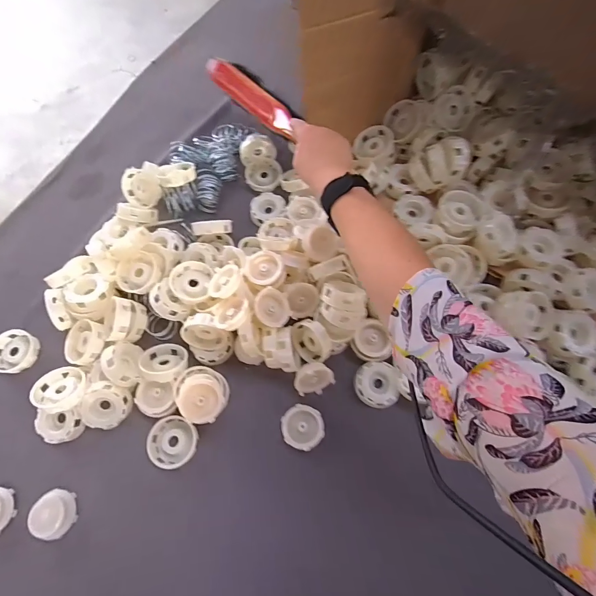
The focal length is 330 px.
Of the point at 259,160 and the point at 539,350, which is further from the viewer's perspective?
the point at 259,160

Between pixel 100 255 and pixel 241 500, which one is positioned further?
pixel 241 500

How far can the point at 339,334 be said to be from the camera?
0.474 m

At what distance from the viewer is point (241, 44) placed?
0.678 m

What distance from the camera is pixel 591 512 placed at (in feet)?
0.521

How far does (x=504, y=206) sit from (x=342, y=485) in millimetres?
434

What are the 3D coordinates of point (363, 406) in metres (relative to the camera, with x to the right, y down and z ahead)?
(0.090, 0.150, 0.461)

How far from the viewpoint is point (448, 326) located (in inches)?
9.56

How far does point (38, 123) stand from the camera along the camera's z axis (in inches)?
55.59

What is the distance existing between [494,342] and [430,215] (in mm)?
287

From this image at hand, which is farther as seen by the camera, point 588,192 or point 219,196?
point 219,196

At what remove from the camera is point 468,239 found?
453 millimetres

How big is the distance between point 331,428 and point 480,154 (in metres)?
0.439

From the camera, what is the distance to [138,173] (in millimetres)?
535

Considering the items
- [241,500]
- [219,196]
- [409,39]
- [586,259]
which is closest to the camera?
[586,259]

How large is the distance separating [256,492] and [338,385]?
21.2cm

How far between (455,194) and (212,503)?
57.5cm

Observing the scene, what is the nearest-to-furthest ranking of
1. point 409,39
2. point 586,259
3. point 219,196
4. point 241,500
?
1. point 586,259
2. point 409,39
3. point 241,500
4. point 219,196

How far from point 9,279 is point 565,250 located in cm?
80.3

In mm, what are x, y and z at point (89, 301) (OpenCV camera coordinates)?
(-287, 4, 459)

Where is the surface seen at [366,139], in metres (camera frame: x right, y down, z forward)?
(0.108, -0.249, 0.523)

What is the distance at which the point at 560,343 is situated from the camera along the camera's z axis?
0.400m

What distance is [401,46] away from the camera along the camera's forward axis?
43.8cm
